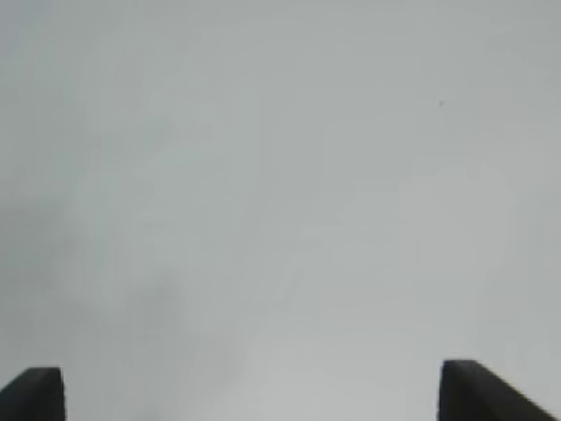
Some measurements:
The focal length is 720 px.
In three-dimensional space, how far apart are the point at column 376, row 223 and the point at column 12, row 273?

204 mm

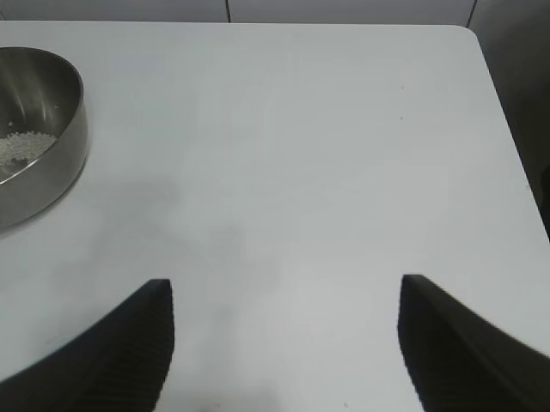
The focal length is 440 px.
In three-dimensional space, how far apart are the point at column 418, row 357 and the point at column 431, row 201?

321 mm

